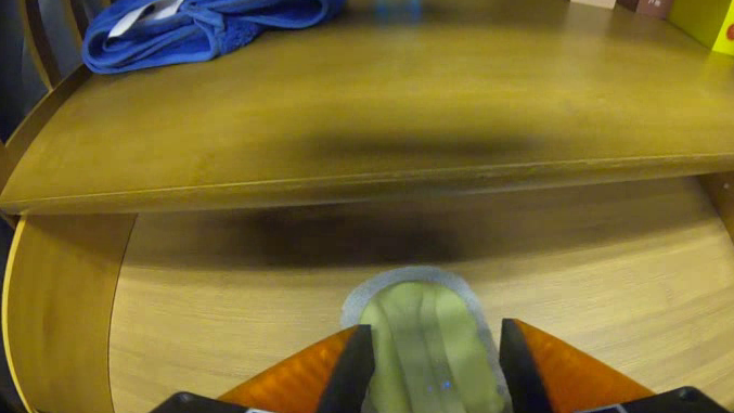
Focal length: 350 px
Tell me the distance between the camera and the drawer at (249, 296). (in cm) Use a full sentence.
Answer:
The camera is separated from the drawer at (249, 296) by 21.4 cm.
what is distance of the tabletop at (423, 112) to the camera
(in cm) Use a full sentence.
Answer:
Looking through the camera, the tabletop at (423, 112) is about 12.0 cm away.
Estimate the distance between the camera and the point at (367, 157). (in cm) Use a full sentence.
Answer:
Measured from the camera, the point at (367, 157) is 11.0 cm away.
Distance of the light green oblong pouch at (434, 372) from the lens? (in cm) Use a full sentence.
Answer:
The distance between the lens and the light green oblong pouch at (434, 372) is 13.5 cm.
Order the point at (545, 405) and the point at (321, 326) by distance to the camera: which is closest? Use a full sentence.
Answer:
From the camera's viewpoint, the closer of the point at (545, 405) and the point at (321, 326) is the point at (545, 405).
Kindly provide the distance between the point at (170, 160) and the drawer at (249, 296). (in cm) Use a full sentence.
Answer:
A string stretched from the point at (170, 160) to the drawer at (249, 296) would measure 12.4 cm.
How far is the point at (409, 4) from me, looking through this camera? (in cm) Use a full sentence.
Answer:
The range from the camera to the point at (409, 4) is 19.8 cm.
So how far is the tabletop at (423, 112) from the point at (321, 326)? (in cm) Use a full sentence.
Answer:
Taking depth into account, the tabletop at (423, 112) and the point at (321, 326) are 14.9 cm apart.
